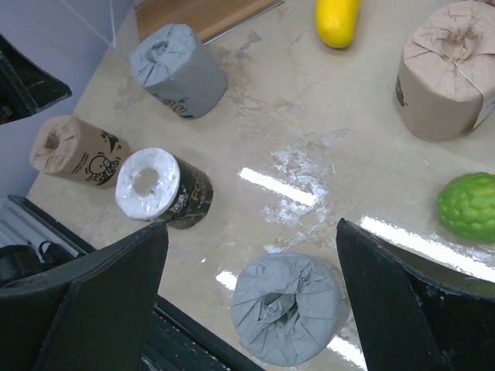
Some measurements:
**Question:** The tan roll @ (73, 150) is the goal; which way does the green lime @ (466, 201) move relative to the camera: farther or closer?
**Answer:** Farther

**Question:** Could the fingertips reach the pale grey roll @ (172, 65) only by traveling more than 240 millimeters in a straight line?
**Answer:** Yes

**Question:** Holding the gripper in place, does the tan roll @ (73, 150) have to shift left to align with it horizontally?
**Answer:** No

